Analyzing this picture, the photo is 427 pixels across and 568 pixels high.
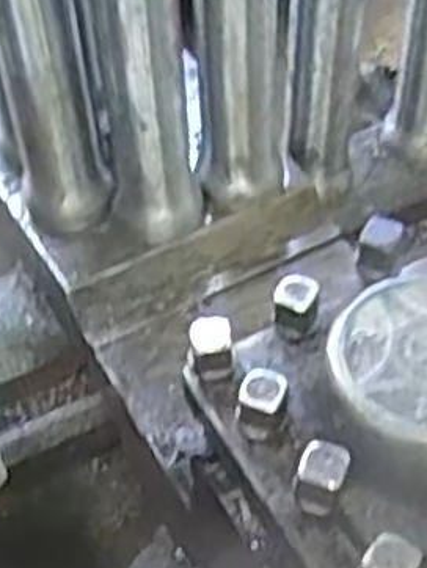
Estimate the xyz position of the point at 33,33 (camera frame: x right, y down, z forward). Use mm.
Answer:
(-99, -137, 571)

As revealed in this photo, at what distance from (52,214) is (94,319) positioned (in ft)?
0.25

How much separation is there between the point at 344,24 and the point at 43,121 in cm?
19.5

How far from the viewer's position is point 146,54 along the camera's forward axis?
0.57 metres

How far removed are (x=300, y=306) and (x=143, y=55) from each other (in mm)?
205

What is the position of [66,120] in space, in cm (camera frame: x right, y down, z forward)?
(-8.8, -9.8, 61.7)

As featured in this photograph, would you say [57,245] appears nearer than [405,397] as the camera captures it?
No

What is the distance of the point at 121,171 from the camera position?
24.72 inches

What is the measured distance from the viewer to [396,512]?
38.4cm

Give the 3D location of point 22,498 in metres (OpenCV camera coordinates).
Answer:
(-0.135, 0.152, 0.715)

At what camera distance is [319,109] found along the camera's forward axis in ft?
2.25

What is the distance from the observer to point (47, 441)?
2.157 feet

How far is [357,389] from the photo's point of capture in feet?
1.24

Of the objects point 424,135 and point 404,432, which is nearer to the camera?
point 404,432

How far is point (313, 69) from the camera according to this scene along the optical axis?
0.66 metres

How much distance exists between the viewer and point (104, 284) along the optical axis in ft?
2.08

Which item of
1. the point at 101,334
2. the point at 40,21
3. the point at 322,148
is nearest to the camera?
the point at 40,21

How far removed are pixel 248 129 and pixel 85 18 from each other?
12.6cm

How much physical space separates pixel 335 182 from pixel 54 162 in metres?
0.21

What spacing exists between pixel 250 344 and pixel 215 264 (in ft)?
0.74

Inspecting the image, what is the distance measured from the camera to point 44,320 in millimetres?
669

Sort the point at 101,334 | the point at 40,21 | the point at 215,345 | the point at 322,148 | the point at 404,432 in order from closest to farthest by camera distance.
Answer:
1. the point at 404,432
2. the point at 215,345
3. the point at 40,21
4. the point at 101,334
5. the point at 322,148
